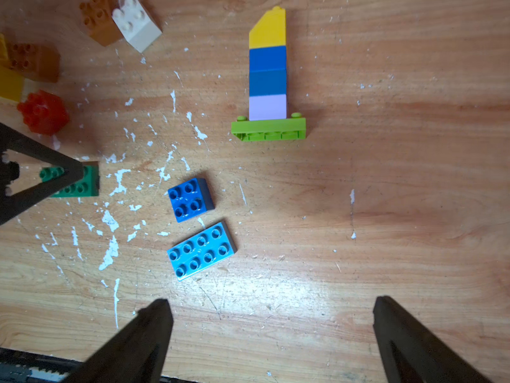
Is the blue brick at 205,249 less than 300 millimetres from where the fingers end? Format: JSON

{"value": true}

